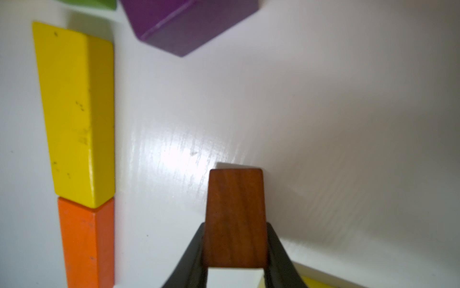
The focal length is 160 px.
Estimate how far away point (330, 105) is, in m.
0.078
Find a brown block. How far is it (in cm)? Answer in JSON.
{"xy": [235, 244], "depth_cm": 7.3}
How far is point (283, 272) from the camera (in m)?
0.063
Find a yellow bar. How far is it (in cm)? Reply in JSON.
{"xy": [74, 56], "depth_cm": 7.5}
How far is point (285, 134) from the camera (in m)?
0.085
